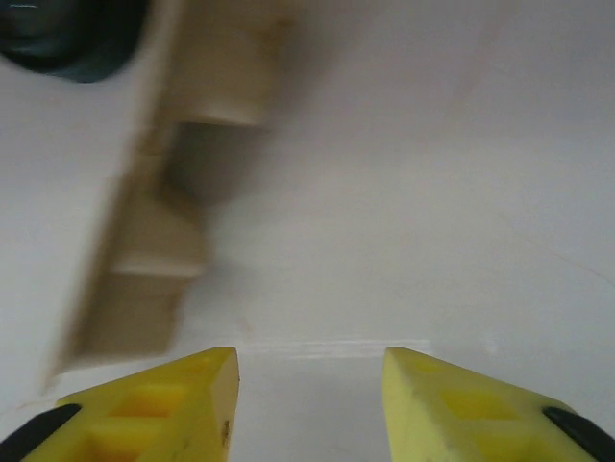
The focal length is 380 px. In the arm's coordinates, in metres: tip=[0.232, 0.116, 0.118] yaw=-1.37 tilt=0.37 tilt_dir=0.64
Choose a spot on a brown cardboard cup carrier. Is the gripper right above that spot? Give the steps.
Brown cardboard cup carrier: pixel (155, 202)
Where the gripper would land: (342, 269)
Error right in the picture ≈ -0.069 m
Error up in the picture ≈ 0.037 m
Picture right, in the arm's axes = (cos(yaw), sin(yaw)) = (cos(-1.37), sin(-1.37)) = (0.199, -0.980)
Picture up, in the arm's axes = (-sin(yaw), cos(yaw)) = (0.980, 0.199)
Move = error right × picture right + error up × picture up = -0.069 × (0.199, -0.980) + 0.037 × (0.980, 0.199) = (0.023, 0.075) m
Target = tip + move = (0.232, 0.116) + (0.023, 0.075) = (0.255, 0.191) m
Length of the move = √(0.023² + 0.075²) = 0.078 m
Lined up (within 0.02 m)? 0.078 ≥ 0.02, so no
